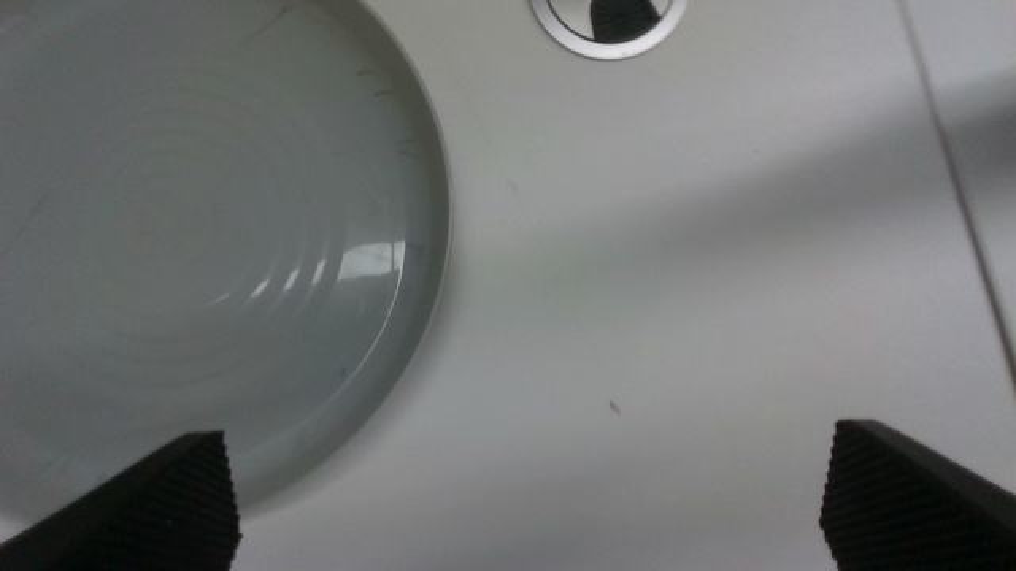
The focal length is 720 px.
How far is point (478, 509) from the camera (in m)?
0.232
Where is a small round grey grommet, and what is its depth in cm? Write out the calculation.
Location: (605, 29)
Edges: (545, 30), (673, 30)
Size in the image = 673 - 545 = 128 px
Real size ≈ 4.4 cm
Distance from the camera = focal length * real size / size in the image = 720 * 4.4 / 128 = 24.8 cm
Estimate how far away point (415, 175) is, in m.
0.233
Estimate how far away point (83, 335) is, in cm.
23.1
